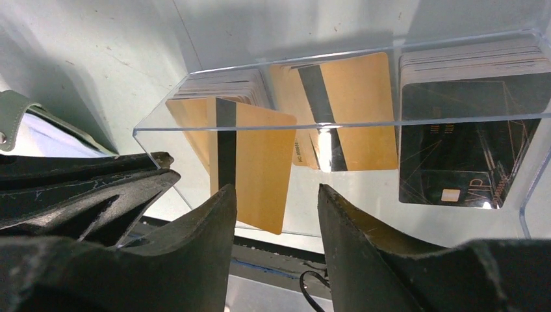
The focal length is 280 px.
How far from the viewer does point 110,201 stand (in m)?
0.155

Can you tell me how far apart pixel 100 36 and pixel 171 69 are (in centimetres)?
5.3

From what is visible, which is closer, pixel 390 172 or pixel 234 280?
pixel 390 172

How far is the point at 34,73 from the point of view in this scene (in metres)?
0.241

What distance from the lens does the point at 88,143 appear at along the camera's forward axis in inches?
9.70

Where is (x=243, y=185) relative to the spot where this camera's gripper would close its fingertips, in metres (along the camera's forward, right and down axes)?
(0.028, -0.021, 0.001)

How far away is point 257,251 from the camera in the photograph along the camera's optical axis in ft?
1.243

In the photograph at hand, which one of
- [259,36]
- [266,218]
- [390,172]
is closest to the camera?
[259,36]

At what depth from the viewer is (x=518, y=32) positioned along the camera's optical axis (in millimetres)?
123

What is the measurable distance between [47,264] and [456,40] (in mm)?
166

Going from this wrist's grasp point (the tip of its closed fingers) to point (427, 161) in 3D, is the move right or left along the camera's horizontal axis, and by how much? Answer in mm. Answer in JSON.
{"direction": "right", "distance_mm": 79}

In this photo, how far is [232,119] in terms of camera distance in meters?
0.149

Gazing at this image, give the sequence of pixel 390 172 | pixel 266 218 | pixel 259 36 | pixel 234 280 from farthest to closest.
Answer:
pixel 234 280, pixel 390 172, pixel 266 218, pixel 259 36

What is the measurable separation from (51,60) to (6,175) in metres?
0.135

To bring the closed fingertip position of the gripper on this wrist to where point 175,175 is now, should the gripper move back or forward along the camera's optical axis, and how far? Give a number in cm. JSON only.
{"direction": "forward", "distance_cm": 2.5}

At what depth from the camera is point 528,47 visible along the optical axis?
0.126m

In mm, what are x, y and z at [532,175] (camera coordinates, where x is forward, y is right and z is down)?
(174, 160, 11)

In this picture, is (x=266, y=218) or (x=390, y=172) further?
(x=390, y=172)

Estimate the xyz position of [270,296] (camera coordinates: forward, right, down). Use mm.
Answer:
(508, -13, 253)

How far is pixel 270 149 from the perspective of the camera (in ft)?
0.519

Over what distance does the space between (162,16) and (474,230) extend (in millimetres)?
279

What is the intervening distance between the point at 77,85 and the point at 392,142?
0.257m

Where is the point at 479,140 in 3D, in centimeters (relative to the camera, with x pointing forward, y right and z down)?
(13.1, 9.6, -0.8)

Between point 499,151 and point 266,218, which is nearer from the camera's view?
point 499,151

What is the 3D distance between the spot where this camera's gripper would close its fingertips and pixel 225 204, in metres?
0.041

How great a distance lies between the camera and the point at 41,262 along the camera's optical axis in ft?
0.107

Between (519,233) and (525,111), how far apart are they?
162 mm
